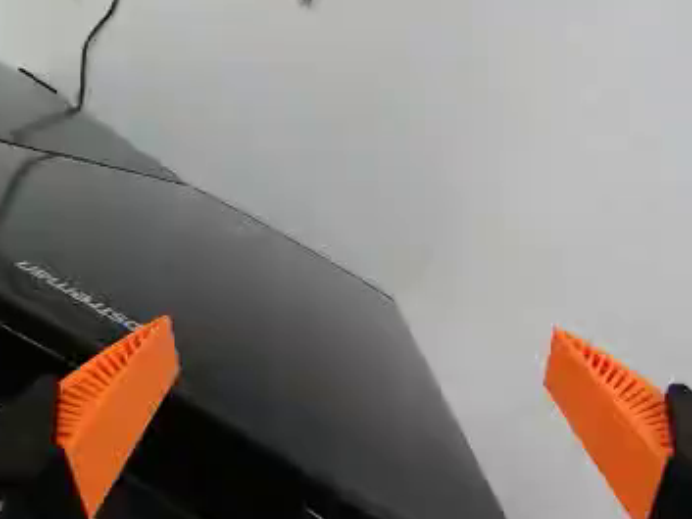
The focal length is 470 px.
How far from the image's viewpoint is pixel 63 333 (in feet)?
0.675

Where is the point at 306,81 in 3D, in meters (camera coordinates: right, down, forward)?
(-0.080, -0.366, 0.952)

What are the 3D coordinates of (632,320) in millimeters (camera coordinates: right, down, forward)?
(600, 128, 966)

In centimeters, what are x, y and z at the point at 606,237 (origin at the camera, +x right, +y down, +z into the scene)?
(54.5, -4.4, 95.7)

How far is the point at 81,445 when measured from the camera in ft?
0.413

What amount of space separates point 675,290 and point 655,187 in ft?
0.730

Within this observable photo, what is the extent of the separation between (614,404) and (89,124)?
36.53 inches

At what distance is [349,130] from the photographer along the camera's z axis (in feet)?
3.138

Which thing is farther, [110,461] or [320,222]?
[320,222]

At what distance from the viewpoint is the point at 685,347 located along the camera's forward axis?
0.966m

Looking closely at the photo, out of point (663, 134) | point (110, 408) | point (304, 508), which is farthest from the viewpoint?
point (663, 134)

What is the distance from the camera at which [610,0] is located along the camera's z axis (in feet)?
3.019

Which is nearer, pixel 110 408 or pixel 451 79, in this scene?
pixel 110 408

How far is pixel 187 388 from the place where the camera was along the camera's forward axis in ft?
0.716

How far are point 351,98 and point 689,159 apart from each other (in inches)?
28.24

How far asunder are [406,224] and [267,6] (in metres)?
0.532

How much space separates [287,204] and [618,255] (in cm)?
69.8

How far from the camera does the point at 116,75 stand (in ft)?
3.165

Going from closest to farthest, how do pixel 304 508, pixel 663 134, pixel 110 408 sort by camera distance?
pixel 110 408
pixel 304 508
pixel 663 134

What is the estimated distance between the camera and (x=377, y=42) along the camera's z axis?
37.16 inches

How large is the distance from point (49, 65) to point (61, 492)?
110.6 cm

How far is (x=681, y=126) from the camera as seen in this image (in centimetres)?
93.6

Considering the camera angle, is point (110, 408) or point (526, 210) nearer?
point (110, 408)
